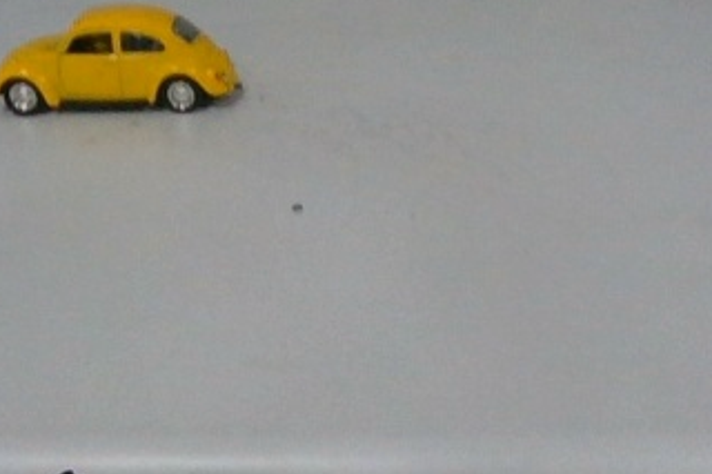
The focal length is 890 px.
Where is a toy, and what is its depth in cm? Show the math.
Pixel: (125, 52)
Edge pixels: (2, 61), (229, 57)
Size in pixels = √((229 - 2)² + (61 - 57)²) = 227 px
Real size ≈ 11.9 cm
Depth = focal length · real size / size in pixels = 890 · 11.9 / 227 = 46.7 cm
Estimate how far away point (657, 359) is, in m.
0.29
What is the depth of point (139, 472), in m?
0.25
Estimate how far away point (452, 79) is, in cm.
50.5
